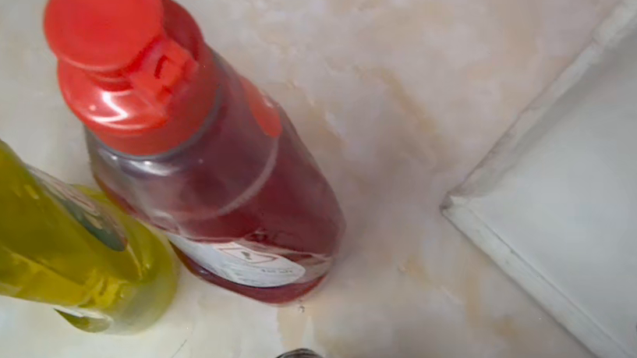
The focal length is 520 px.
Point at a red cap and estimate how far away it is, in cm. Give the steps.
Position in the image: (136, 74)
Endpoints: (60, 89), (197, 27)
Span in the image = sqrt((197 - 60)^2 + (89 - 27)^2) = 150 px
True span ≈ 2.8 cm
Depth = focal length * true span / span in the image = 520 * 2.8 / 150 = 9.7 cm
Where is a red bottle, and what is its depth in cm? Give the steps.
Position in the image: (199, 155)
Endpoints: (118, 202), (246, 79)
Span in the image = sqrt((246 - 118)^2 + (202 - 79)^2) = 178 px
True span ≈ 4.2 cm
Depth = focal length * true span / span in the image = 520 * 4.2 / 178 = 12.3 cm
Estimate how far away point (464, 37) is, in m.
0.328
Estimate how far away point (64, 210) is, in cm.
18.1
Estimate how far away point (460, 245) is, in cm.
29.2
